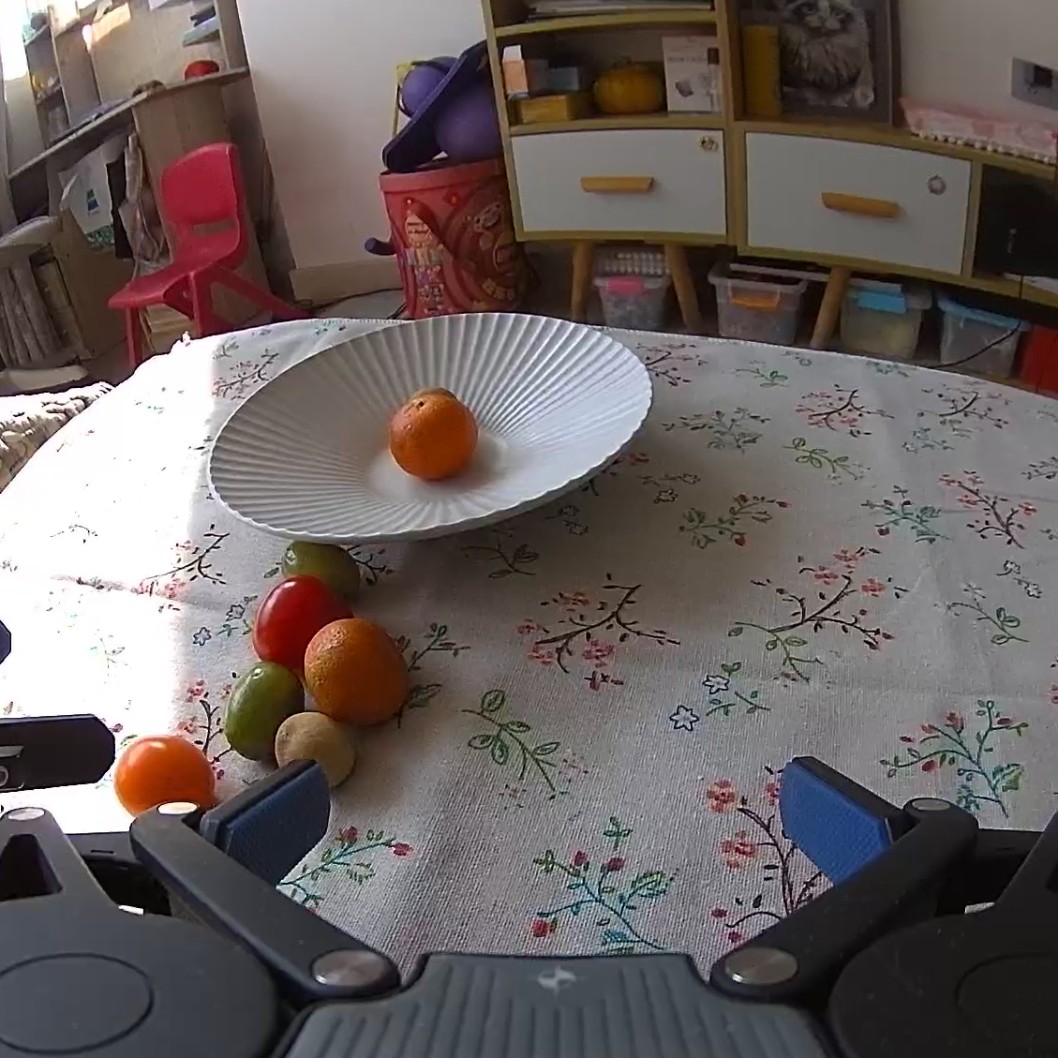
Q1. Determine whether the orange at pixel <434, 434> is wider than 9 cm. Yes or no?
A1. No

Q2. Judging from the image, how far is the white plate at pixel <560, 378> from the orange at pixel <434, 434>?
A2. approx 8.3 cm

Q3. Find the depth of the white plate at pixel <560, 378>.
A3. About 35.1 cm from the camera.

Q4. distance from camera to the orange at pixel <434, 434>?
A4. Maybe 30.8 cm.

